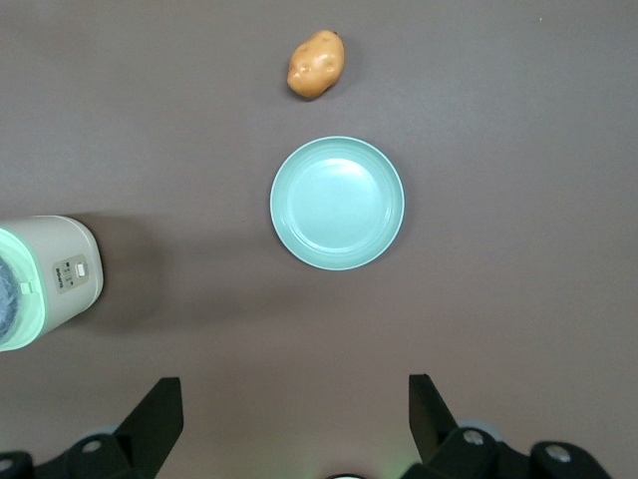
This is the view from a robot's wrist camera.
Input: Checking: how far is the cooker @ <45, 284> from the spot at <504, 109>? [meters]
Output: About 0.668 m.
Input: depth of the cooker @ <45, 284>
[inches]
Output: About 18.8 in.
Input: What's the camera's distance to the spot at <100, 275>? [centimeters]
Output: About 59.9 cm.
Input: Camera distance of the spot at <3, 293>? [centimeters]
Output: About 45.1 cm.
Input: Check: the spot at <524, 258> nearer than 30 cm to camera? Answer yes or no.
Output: No.
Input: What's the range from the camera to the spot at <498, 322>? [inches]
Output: About 24.2 in.
